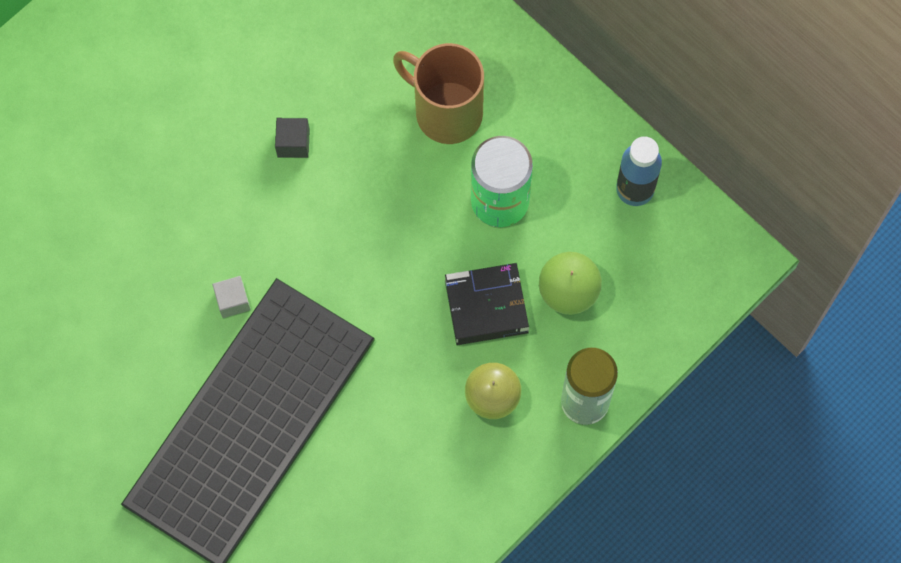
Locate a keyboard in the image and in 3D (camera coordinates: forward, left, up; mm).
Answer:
[248, 423], at (2207, 219, -154)

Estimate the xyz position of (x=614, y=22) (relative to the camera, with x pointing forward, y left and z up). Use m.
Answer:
(2.734, -0.221, 0.347)

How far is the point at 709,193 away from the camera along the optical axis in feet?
7.544

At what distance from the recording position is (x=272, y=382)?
2223 millimetres

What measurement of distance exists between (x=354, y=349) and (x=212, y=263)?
7.57 inches

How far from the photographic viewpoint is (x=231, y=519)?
2.176m

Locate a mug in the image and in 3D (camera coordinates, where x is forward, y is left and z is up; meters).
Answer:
[445, 86], at (2.335, 0.005, 0.223)

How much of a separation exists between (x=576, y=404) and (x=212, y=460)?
1.304 ft

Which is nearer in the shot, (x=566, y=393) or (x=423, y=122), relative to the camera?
(x=566, y=393)

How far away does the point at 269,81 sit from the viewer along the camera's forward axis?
7.686 feet

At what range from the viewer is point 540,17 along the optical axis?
294.1cm

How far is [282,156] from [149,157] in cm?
15.2

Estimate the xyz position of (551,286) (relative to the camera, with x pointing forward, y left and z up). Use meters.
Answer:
(2.210, -0.110, -0.005)

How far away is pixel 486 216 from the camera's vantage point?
226.1 cm

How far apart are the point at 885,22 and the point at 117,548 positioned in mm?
990

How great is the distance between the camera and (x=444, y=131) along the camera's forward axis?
2.283 metres

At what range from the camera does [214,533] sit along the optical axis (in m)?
2.175

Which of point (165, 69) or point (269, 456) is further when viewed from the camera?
point (165, 69)
